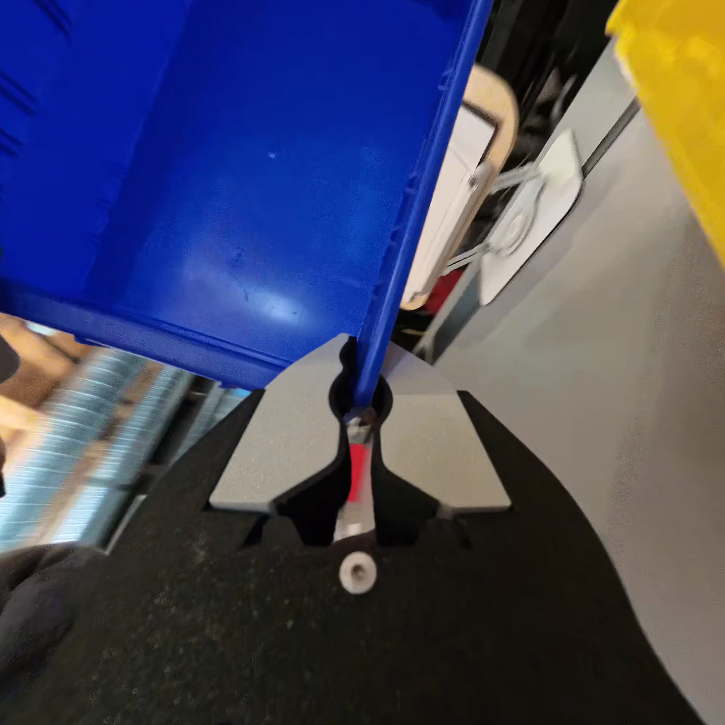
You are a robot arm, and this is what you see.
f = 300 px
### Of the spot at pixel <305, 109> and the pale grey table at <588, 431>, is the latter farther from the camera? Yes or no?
Yes.

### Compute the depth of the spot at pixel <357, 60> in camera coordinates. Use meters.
Somewhere near 0.199 meters.

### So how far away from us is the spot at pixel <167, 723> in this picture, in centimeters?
About 3.6 centimeters.

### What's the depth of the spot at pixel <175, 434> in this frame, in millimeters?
Its depth is about 4532 millimeters.

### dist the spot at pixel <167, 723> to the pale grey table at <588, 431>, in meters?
Straight line: 0.315 meters.

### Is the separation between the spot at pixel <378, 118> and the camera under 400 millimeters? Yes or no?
Yes.

